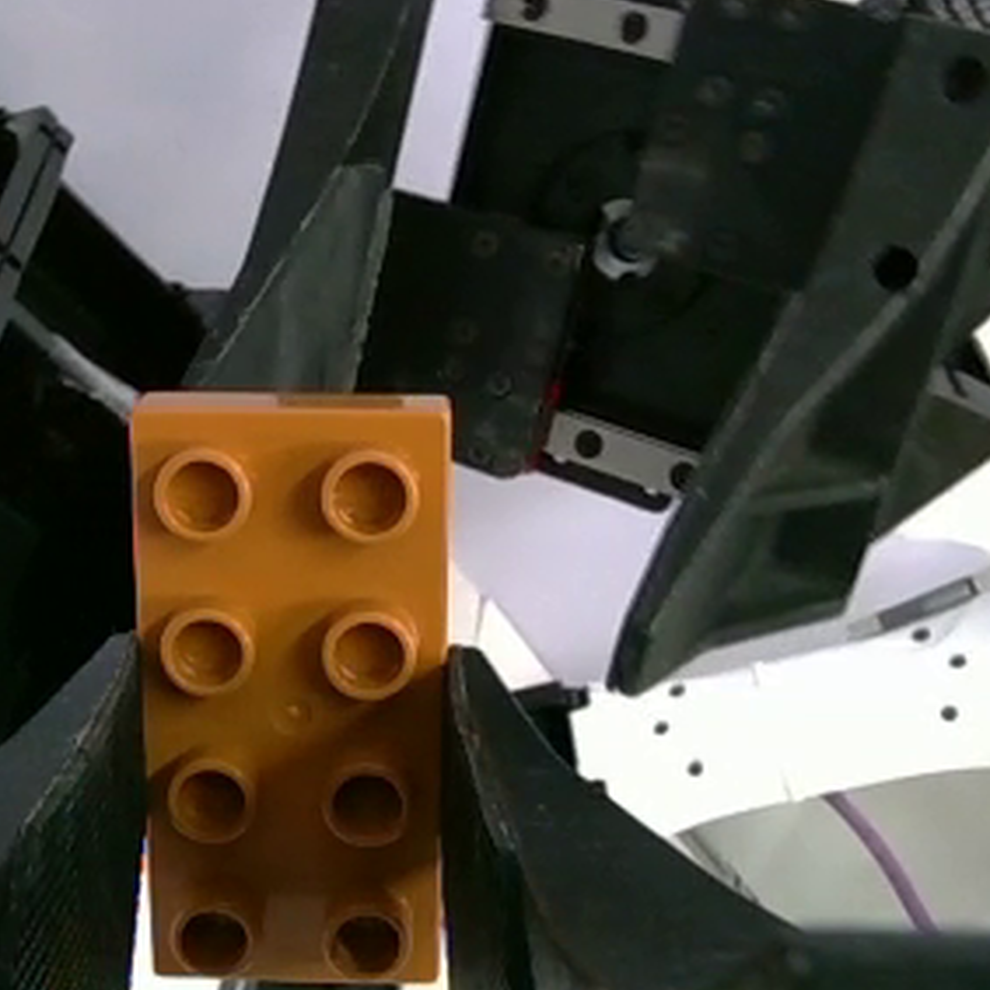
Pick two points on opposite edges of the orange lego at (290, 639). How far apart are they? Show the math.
Real size ≈ 6.0 cm
Edge pixels: (290, 397), (290, 981)
Size in pixels = 981 − 397 = 584 px
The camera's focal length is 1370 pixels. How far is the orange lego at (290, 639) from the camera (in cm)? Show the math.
Distance = focal length × real size ÷ size in pixels = 1370 × 6.0 ÷ 584 = 14.1 cm
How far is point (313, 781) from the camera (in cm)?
13.8
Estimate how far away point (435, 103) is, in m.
0.705
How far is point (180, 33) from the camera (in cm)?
70.9
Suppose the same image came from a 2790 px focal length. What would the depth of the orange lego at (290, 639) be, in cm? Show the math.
Distance = focal length × real size ÷ size in pixels = 2790 × 6.0 ÷ 584 = 28.7 cm
